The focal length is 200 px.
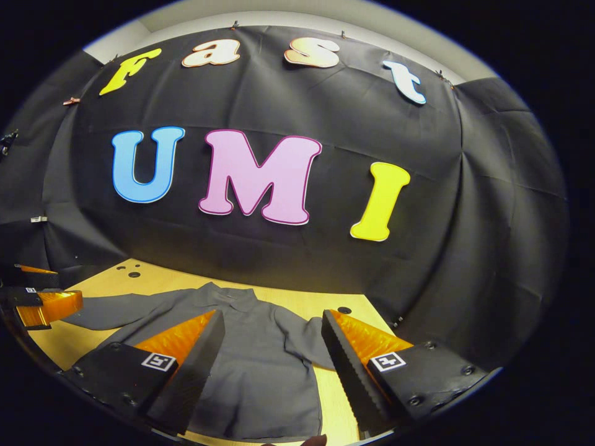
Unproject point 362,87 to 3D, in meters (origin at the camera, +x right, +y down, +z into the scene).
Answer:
(0.265, -0.575, 0.560)

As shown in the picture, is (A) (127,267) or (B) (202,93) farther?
(A) (127,267)

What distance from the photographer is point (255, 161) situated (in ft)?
1.965

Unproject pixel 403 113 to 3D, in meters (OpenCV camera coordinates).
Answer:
(0.439, -0.491, 0.603)

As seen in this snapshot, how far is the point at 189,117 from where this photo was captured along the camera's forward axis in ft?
1.727

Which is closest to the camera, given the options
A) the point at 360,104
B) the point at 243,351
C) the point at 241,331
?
the point at 243,351

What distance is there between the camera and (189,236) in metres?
0.670

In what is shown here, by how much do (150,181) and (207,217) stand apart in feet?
0.907

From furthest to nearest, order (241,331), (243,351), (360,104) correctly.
(360,104)
(241,331)
(243,351)

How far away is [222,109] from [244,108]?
0.075 metres

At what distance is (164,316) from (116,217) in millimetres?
548

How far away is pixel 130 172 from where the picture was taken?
535mm

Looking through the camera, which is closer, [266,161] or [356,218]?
[266,161]

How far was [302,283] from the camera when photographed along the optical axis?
2.590 ft

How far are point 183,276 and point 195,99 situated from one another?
813mm

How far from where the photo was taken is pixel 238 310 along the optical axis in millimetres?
574

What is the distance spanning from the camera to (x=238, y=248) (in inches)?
27.68

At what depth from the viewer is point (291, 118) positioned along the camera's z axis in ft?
1.891

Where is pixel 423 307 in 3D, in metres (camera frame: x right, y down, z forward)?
(0.600, 0.430, 0.716)

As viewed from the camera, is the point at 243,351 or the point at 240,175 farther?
the point at 240,175

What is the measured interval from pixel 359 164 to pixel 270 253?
0.483m

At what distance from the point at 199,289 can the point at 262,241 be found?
0.319 metres

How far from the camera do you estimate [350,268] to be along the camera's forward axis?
2.560 feet
